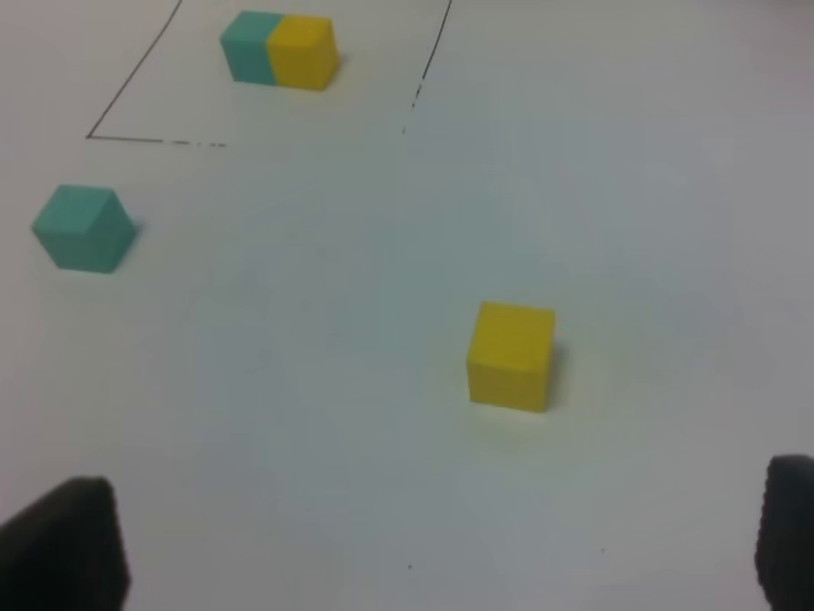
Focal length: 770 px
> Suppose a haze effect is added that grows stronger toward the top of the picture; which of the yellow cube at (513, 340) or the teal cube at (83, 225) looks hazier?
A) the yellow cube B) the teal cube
B)
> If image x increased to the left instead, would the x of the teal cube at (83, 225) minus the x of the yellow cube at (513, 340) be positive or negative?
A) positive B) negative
A)
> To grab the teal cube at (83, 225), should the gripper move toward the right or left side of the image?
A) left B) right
A)
